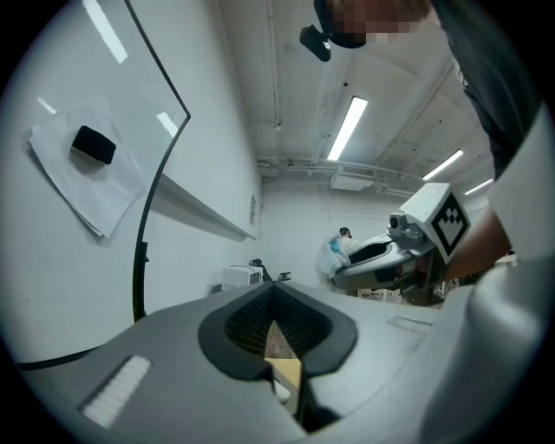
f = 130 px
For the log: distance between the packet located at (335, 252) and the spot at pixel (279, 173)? ~11.2 ft
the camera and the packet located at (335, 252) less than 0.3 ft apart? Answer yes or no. No
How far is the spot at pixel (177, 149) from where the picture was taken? ~1.9 ft
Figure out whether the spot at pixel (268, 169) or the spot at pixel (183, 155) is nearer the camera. The spot at pixel (183, 155)
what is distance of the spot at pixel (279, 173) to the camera ~10.9 ft
